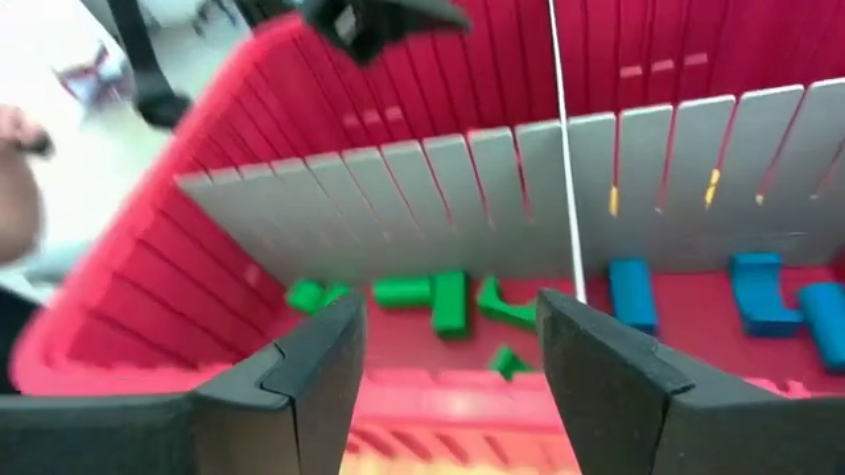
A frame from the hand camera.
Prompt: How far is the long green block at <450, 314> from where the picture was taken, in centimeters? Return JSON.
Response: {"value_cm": 37.6}

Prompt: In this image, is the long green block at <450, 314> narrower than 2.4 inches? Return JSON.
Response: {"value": true}

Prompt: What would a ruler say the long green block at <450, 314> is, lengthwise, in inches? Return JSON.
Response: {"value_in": 2.4}

